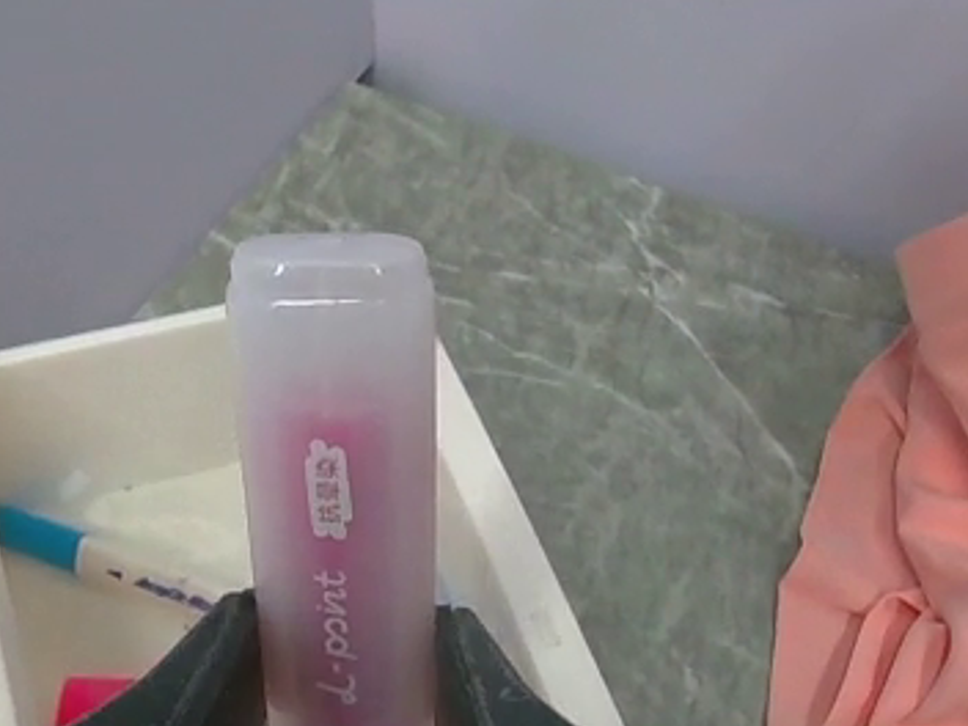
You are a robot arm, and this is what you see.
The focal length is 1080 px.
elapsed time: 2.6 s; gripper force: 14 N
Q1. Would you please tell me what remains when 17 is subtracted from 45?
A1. Subtracting 17 from 45 leaves 28.

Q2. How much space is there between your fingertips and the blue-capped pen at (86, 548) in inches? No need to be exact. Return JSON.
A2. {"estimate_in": 8}

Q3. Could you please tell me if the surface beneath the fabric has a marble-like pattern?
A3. Yes, it does

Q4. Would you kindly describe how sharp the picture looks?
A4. The picture looks somewhat soft and grainy, with fine details slightly blurred.

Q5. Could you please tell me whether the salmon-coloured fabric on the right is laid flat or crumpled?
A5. Crumpled, with loose folds

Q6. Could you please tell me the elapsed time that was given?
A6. 2.6 s

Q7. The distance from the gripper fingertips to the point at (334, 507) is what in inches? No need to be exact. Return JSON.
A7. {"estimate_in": 1}

